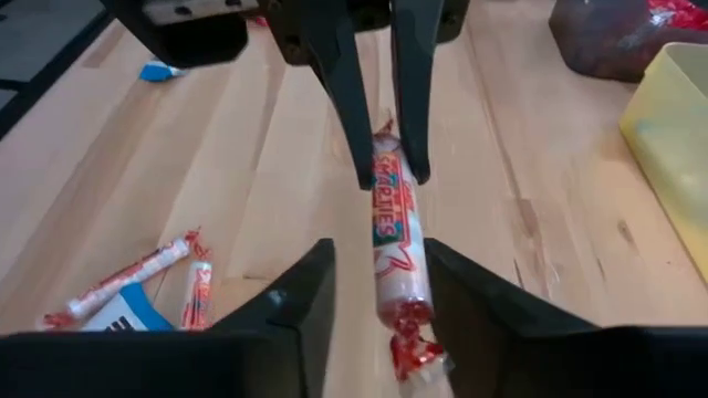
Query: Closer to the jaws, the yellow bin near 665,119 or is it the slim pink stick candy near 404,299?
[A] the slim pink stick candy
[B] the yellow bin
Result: A
